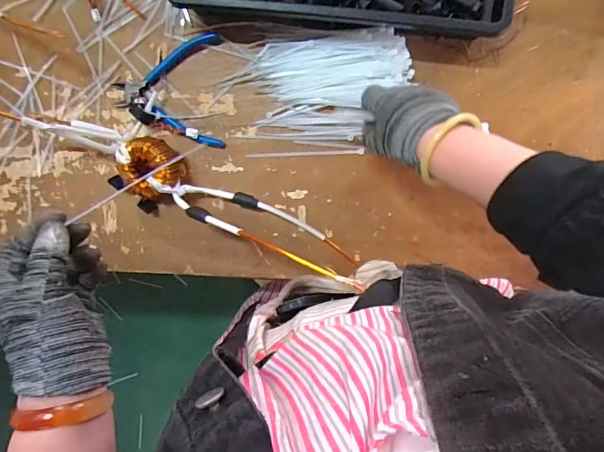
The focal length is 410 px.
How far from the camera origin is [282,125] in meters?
0.513

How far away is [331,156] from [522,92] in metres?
0.238

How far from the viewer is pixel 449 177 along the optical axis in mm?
357

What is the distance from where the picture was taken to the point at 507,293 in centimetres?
44.3

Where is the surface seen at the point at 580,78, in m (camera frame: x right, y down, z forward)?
(0.326, -0.174, 0.481)

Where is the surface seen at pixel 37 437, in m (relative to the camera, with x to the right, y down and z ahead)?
(-0.178, 0.143, 0.278)

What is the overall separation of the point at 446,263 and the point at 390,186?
0.391ft

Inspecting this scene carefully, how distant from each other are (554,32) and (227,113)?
0.398 metres

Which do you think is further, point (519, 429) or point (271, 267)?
point (271, 267)

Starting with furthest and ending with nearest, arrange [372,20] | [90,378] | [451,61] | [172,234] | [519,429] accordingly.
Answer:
[172,234] > [451,61] > [372,20] > [90,378] > [519,429]

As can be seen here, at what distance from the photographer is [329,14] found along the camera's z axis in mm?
435

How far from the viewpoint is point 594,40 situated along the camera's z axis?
473 millimetres

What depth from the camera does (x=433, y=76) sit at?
48.9 centimetres

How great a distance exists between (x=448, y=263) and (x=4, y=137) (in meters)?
0.602

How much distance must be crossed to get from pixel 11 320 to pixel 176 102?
33.3 cm

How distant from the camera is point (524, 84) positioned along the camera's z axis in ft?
1.593

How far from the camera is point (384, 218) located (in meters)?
0.515

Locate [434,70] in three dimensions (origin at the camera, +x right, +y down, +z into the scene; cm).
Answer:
(15.7, -18.5, 48.8)

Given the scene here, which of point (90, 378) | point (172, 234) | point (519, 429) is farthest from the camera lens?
point (172, 234)

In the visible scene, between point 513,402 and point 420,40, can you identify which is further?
point 420,40

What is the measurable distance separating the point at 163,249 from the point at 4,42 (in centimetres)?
33.1

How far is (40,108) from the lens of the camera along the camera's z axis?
1.759ft
